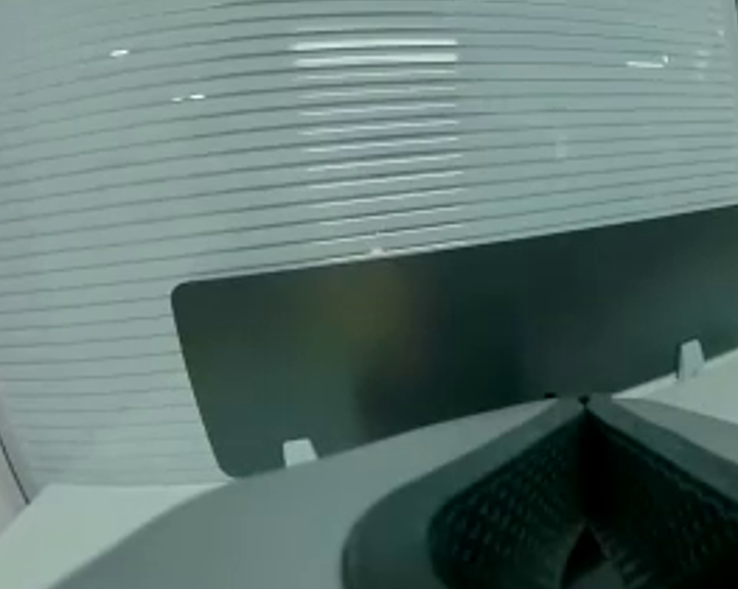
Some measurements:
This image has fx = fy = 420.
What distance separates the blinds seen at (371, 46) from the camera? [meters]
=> 0.471
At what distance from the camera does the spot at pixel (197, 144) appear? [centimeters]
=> 50.5
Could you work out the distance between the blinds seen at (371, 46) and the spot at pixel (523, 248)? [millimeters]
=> 306
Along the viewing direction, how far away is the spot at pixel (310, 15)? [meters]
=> 0.467
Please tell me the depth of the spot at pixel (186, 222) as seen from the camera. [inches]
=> 20.6
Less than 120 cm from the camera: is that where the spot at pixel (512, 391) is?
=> Yes.
